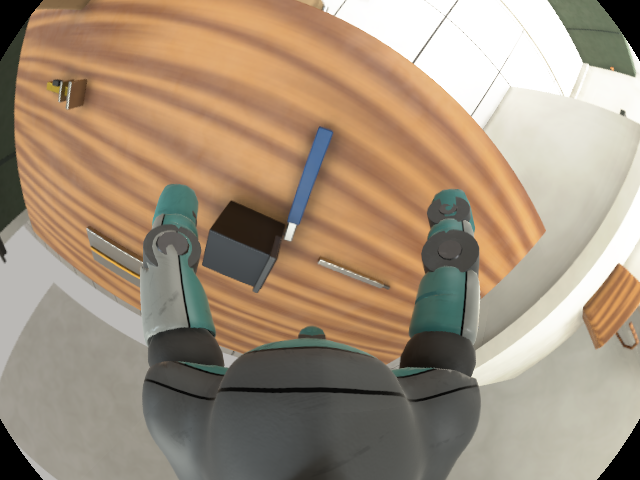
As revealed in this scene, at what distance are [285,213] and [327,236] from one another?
6.5 cm

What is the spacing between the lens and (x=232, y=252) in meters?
0.23

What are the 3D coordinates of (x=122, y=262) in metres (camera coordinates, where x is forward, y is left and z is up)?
(0.321, 0.402, -0.046)

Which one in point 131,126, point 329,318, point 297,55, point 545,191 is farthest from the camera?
point 545,191

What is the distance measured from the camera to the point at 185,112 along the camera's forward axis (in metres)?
0.19

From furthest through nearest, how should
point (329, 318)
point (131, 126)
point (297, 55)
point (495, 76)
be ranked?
point (495, 76) → point (329, 318) → point (131, 126) → point (297, 55)

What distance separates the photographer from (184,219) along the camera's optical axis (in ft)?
0.26

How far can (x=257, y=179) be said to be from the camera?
0.25 meters

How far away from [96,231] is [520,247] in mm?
861

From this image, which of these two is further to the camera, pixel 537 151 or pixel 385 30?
pixel 385 30

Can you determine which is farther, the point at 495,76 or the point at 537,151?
the point at 495,76

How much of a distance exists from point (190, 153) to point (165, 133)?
47mm

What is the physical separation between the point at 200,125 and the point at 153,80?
0.10 meters

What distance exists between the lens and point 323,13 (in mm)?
138

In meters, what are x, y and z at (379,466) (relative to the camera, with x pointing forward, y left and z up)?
(0.019, -0.009, -0.033)

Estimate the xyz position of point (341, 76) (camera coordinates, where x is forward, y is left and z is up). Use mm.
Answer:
(182, -22, 167)

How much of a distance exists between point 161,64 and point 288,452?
325 mm

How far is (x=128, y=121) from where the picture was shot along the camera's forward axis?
0.19 meters

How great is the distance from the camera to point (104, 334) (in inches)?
87.33

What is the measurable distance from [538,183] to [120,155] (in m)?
1.17

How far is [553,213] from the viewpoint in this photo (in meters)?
0.45

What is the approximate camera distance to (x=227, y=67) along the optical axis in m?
0.17

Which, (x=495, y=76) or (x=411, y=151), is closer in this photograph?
(x=411, y=151)
